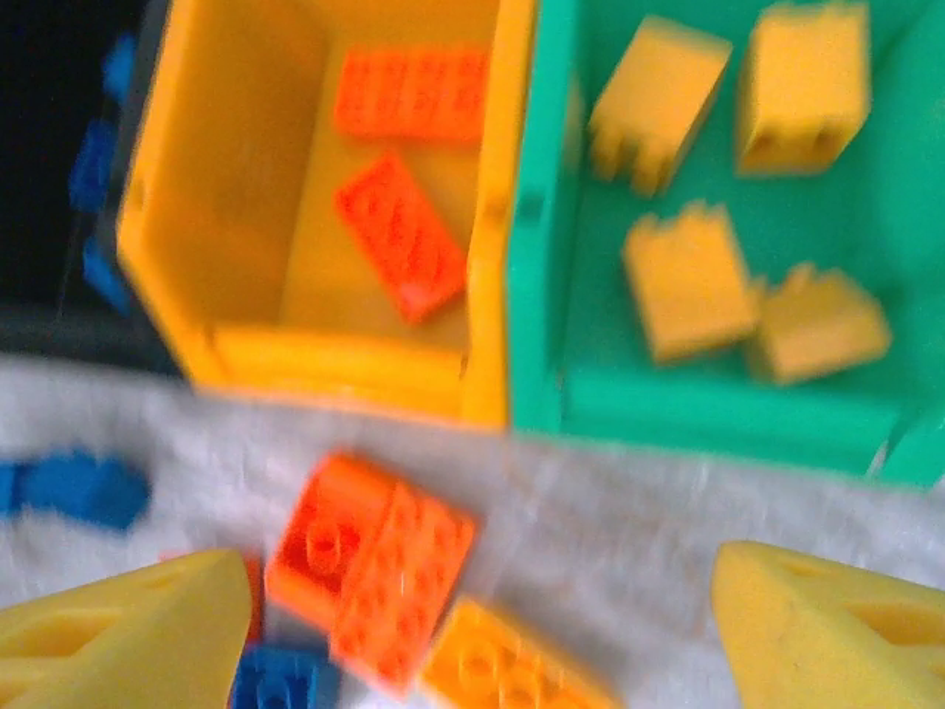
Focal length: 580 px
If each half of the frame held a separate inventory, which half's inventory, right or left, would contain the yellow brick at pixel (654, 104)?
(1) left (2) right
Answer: 2
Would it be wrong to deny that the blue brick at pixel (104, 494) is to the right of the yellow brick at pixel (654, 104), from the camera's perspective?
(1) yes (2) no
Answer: 2
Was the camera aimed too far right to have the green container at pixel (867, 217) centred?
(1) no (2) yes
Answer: 1
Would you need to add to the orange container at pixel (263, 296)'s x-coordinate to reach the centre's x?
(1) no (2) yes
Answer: 2
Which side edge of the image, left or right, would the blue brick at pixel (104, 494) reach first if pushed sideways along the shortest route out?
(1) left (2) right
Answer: 1
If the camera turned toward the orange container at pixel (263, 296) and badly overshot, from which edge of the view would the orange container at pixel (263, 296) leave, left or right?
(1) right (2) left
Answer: 1
